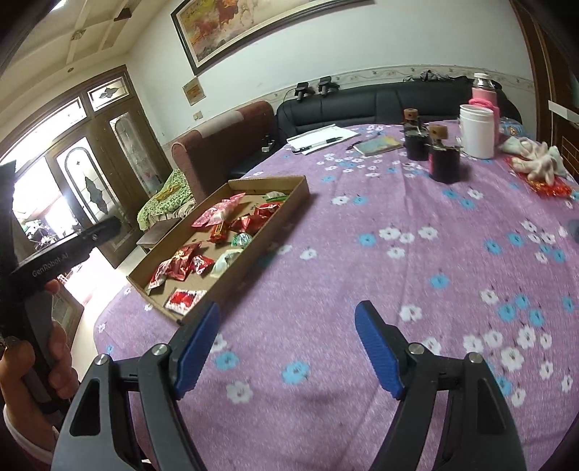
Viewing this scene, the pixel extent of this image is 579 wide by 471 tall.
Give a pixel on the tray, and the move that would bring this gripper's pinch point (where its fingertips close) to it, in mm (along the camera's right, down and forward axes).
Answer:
[253,250], offset (-45, -28, 147)

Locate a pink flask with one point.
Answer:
(485,95)

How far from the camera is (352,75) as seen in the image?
1.27 m

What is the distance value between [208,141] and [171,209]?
80.7 centimetres

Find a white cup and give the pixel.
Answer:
[477, 130]

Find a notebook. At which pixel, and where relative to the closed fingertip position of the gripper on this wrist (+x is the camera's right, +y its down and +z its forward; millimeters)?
(376, 145), offset (214, -276, 345)

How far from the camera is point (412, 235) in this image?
239 millimetres

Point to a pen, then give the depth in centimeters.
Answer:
[331,140], 59.1 centimeters

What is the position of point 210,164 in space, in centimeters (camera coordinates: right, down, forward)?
(-52.4, -53.0, 136.0)

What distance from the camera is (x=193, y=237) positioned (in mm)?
402

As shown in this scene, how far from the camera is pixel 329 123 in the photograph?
1381 millimetres

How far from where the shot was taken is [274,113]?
1.78 meters

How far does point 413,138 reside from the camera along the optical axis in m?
0.35

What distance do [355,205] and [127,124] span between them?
3.51m

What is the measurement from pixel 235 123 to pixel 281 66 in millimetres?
692

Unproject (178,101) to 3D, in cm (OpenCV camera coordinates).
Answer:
(-138.0, -178.6, 214.0)

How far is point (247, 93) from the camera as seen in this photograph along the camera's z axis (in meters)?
1.76

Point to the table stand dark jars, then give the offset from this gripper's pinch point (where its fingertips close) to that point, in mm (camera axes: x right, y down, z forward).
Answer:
(444, 162), offset (244, -163, 139)

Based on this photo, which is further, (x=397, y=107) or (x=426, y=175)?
(x=397, y=107)

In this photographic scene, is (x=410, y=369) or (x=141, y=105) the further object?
(x=141, y=105)

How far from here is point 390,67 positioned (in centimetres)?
108.7

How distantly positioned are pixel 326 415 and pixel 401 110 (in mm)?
1513

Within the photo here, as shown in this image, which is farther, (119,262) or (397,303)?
(119,262)
